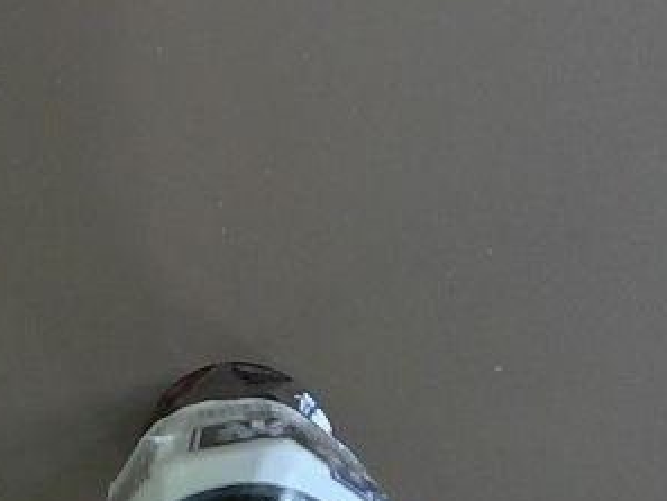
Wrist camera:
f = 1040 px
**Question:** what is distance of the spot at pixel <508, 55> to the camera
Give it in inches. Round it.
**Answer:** Roughly 14 in.

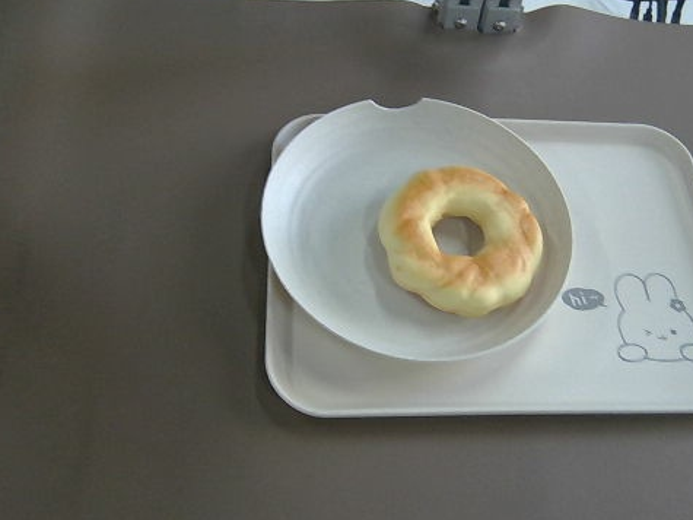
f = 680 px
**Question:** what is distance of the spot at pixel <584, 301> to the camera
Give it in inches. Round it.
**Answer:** Roughly 17 in.

